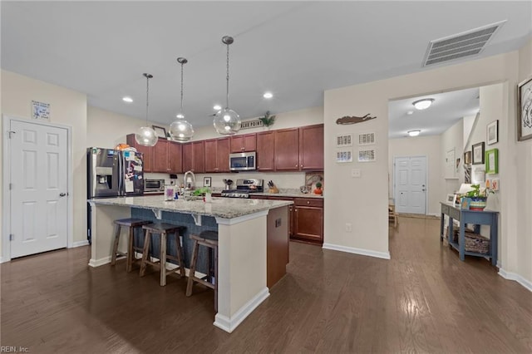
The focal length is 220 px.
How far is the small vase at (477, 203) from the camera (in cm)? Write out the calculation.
Edges: (469, 203), (486, 203)
Actual span ~ 23.2 cm
Span in pixels = 486 - 469 = 17 px
Depth = focal length * actual span / span in pixels = 220 * 23.2 / 17 = 300.2 cm
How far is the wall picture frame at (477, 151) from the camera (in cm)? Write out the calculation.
Edges: (478, 142), (478, 164)
Actual span ~ 36.4 cm
Span in pixels = 164 - 142 = 22 px
Depth = focal length * actual span / span in pixels = 220 * 36.4 / 22 = 364.0 cm
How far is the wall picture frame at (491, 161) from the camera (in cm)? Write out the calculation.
Edges: (491, 148), (491, 174)
Actual span ~ 34.6 cm
Span in pixels = 174 - 148 = 26 px
Depth = focal length * actual span / span in pixels = 220 * 34.6 / 26 = 292.8 cm
